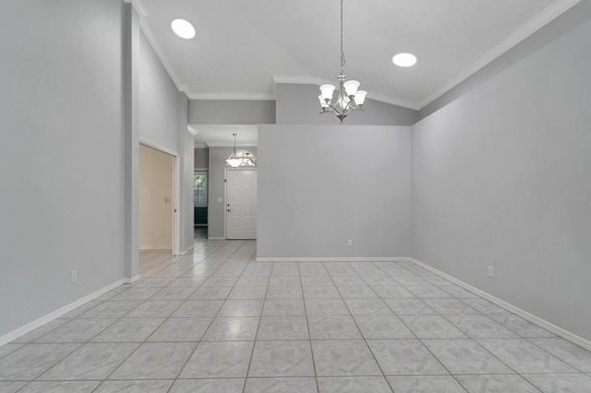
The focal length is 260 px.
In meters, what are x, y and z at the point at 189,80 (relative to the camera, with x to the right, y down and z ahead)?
(-2.22, -2.41, 5.60)

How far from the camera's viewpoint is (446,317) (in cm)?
257

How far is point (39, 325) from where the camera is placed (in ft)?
7.78

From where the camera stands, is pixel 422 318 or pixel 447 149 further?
pixel 447 149

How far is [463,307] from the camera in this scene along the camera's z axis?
2817mm

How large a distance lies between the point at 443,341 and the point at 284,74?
5094mm

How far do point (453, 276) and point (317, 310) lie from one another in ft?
7.31

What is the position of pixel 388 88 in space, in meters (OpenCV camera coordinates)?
(1.81, -2.09, 5.19)

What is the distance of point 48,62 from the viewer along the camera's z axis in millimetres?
2520

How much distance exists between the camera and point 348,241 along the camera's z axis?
5.05m

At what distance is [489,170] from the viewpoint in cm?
309

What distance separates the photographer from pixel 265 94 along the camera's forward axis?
608 centimetres

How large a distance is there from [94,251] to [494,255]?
4.61 metres

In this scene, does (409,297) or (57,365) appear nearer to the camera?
(57,365)

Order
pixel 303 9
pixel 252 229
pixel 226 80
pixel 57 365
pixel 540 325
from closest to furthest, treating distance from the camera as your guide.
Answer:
pixel 57 365, pixel 540 325, pixel 303 9, pixel 226 80, pixel 252 229

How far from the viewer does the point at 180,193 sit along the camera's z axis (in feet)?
18.8

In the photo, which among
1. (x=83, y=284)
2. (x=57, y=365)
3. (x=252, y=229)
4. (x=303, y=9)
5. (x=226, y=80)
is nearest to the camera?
(x=57, y=365)

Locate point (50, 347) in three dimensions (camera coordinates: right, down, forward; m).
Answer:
(-1.91, 1.18, 2.04)

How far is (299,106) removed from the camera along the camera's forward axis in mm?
5529

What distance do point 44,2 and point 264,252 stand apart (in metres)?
4.18

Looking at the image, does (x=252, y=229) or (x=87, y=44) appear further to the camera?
(x=252, y=229)

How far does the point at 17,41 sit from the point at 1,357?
8.10ft

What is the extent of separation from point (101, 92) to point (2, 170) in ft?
5.18
